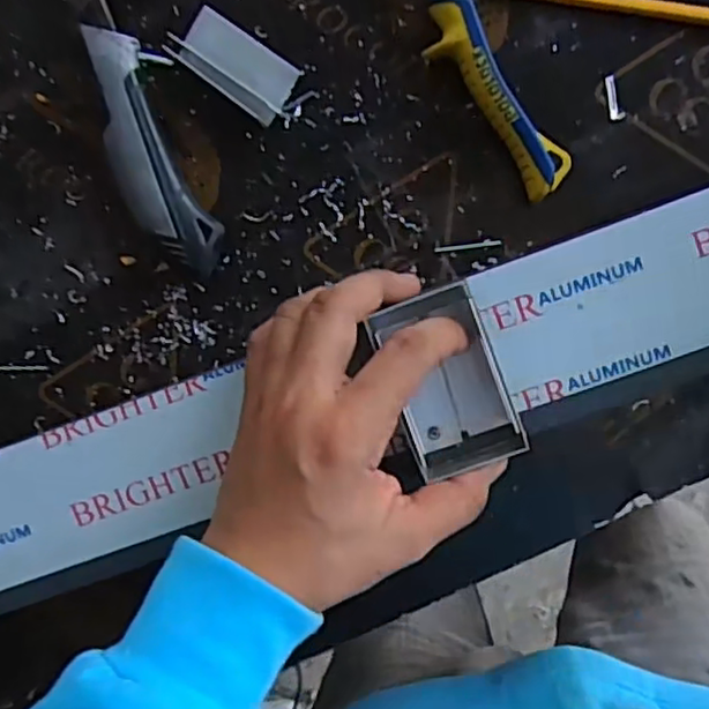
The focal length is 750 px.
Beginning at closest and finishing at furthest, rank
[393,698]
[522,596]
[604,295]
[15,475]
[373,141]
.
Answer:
[604,295] < [15,475] < [373,141] < [393,698] < [522,596]

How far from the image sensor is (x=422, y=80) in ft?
1.270

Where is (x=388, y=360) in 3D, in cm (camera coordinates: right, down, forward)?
(1.3, 0.2, 28.7)

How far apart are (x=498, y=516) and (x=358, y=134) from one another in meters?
0.214

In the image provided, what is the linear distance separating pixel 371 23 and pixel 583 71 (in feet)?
0.360

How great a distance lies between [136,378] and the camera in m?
0.415

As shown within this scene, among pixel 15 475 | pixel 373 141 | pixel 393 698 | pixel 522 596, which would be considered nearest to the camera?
pixel 15 475

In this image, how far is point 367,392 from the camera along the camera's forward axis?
0.931 ft

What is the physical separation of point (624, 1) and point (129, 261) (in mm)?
284

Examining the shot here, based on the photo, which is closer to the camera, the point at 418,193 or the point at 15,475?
the point at 15,475

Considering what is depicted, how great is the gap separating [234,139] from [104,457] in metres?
0.175

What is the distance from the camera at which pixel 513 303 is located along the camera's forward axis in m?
0.325

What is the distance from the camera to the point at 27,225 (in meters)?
0.408

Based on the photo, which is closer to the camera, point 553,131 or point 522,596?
point 553,131

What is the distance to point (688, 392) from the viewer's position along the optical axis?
1.282 ft

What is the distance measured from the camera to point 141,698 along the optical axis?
0.874ft

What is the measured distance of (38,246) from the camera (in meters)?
0.409

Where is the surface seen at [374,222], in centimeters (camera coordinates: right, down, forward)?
(1.1, -6.9, 39.6)

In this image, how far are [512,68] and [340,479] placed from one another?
0.767 ft

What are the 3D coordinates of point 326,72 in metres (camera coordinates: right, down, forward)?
(-0.014, -0.144, 0.390)

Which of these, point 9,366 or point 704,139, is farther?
point 9,366

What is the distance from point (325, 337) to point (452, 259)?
0.409 feet

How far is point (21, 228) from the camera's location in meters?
0.408
